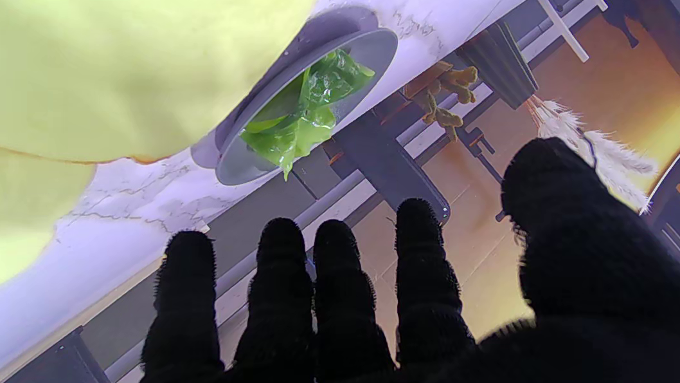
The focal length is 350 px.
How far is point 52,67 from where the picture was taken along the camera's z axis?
0.091 metres

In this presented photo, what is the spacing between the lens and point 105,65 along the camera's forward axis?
99 millimetres

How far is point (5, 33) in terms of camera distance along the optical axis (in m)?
0.079

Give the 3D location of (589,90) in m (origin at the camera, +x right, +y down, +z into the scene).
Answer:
(0.511, -0.207, 0.722)

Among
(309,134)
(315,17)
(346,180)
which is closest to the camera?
(315,17)

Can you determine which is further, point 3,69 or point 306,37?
point 306,37

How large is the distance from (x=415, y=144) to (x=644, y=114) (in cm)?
53.3

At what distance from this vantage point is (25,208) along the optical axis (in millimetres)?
119

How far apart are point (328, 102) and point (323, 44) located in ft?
0.190

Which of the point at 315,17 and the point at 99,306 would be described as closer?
the point at 315,17

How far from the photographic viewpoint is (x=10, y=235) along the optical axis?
0.402 feet

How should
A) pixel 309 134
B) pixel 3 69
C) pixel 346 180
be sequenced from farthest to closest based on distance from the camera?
pixel 346 180, pixel 309 134, pixel 3 69

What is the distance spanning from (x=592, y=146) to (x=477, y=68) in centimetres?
27.0

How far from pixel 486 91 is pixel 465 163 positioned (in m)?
0.162

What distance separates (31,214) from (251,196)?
37.0cm

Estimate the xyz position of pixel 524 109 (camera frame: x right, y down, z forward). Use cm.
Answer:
(35.1, -15.7, 67.3)

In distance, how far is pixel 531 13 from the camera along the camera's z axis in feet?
2.436

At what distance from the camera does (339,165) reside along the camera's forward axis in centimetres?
54.6

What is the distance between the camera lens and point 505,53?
696 mm

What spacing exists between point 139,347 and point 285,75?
1.223 feet

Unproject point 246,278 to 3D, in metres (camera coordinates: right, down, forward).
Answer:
(-0.123, 0.114, 0.460)

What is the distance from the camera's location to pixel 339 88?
0.281 meters

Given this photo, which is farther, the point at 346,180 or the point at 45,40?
the point at 346,180
